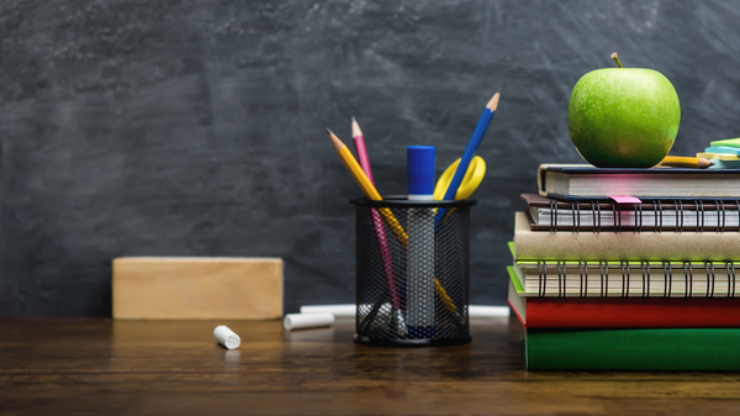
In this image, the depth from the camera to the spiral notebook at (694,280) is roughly 25.1 in.
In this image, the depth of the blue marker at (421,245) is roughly 28.4 in.
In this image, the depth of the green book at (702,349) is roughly 25.2 in.
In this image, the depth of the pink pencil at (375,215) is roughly 28.7 in.
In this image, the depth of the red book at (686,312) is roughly 25.3 in.
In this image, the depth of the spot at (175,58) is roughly 32.9 in.
